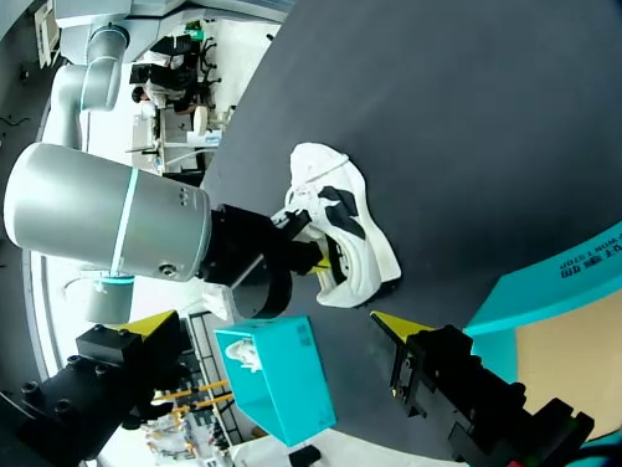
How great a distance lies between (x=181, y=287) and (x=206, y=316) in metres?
0.483

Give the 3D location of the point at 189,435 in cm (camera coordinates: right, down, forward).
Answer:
(-137.8, 257.5, 228.8)

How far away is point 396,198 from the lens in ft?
1.188

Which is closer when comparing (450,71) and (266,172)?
(450,71)

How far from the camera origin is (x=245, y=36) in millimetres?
2270

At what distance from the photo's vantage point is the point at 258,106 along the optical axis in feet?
2.086

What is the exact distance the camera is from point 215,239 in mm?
235

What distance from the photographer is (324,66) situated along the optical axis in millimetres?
422

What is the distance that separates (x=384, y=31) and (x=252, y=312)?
1.406 ft

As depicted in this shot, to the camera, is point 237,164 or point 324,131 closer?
point 324,131

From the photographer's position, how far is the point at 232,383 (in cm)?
74.7

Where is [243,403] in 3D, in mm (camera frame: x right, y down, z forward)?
(-205, 583, 739)

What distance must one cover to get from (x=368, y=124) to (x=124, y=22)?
74.6 centimetres

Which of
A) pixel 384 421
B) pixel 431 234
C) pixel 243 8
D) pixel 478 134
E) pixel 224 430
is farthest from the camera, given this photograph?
pixel 224 430

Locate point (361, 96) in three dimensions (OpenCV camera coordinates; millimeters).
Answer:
(88, -217, 375)

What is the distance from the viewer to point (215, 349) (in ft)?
9.656

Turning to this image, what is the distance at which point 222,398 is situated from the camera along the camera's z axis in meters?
2.214

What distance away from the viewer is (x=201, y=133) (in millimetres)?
2634

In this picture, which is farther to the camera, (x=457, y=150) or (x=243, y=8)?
(x=243, y=8)

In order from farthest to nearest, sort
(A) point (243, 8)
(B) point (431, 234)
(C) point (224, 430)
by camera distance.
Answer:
(C) point (224, 430) > (A) point (243, 8) > (B) point (431, 234)

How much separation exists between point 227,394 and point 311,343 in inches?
117.20

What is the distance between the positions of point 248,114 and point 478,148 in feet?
2.050

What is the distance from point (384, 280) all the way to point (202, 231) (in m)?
0.269
